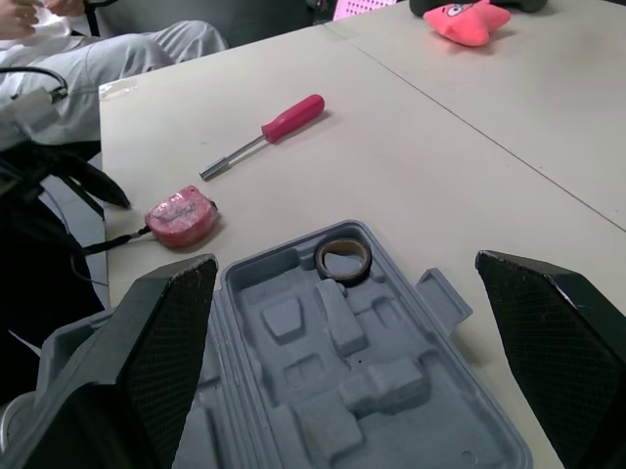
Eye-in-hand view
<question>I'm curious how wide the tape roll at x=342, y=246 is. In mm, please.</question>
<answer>42</answer>
